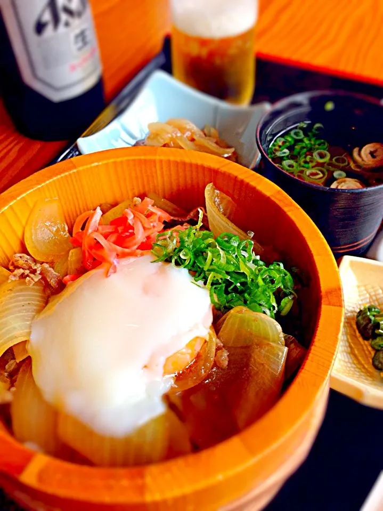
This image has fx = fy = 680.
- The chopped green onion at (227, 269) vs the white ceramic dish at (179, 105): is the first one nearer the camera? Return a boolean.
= true
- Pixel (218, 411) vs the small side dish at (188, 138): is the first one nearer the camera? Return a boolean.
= true
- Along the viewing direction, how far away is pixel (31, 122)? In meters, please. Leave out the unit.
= 0.462
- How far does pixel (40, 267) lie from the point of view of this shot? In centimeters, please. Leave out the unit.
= 36.5
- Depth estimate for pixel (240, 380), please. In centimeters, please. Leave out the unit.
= 33.4
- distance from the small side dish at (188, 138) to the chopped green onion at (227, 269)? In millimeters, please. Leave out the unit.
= 133
